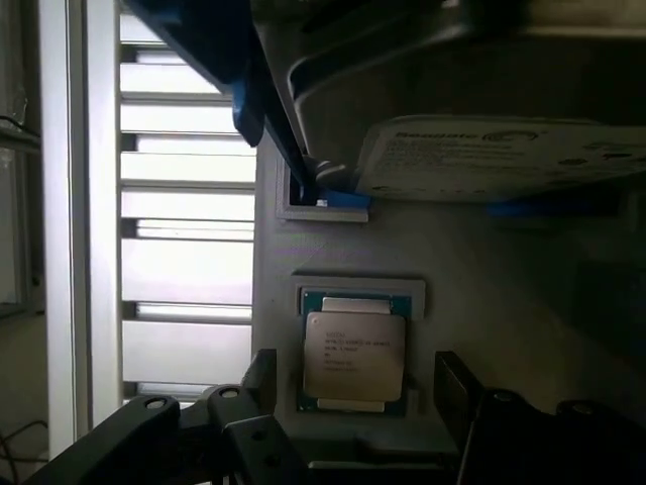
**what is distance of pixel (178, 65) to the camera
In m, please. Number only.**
0.181

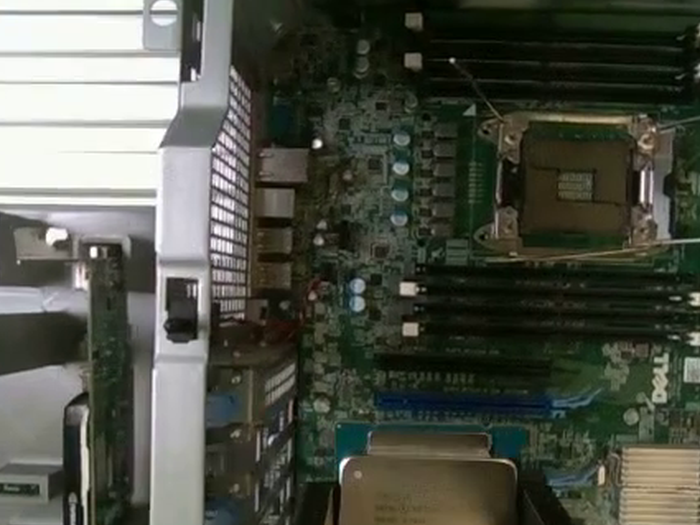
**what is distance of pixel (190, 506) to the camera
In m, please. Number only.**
0.197

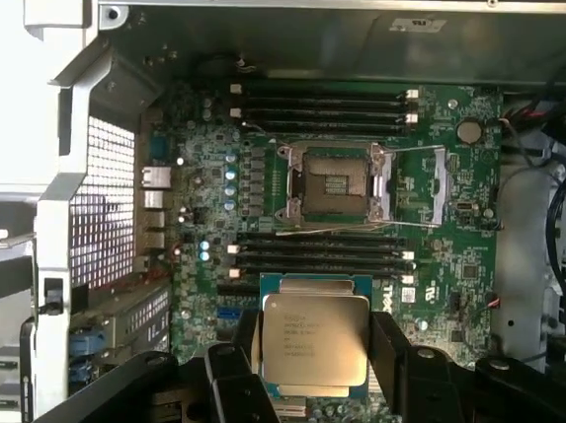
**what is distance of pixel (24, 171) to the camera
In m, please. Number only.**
0.372

